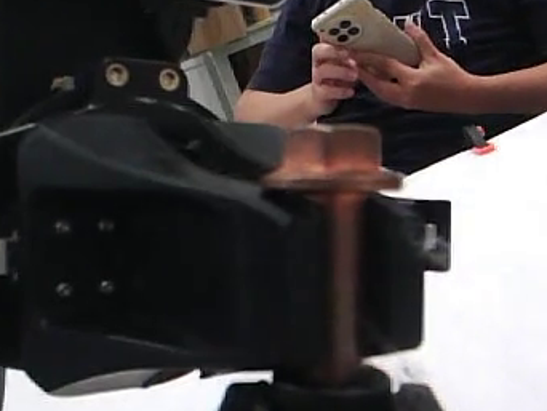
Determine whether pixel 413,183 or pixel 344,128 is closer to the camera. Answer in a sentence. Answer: Of pixel 413,183 and pixel 344,128, the one in front from the camera's view is pixel 344,128.
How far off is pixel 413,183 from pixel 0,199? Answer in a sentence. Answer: Measured in 3D, the distance from pixel 0,199 to pixel 413,183 is 581 mm.
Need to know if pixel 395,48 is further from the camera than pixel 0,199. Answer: yes
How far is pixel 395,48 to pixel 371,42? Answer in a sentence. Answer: The distance separating pixel 395,48 and pixel 371,42 is roughly 33 mm.
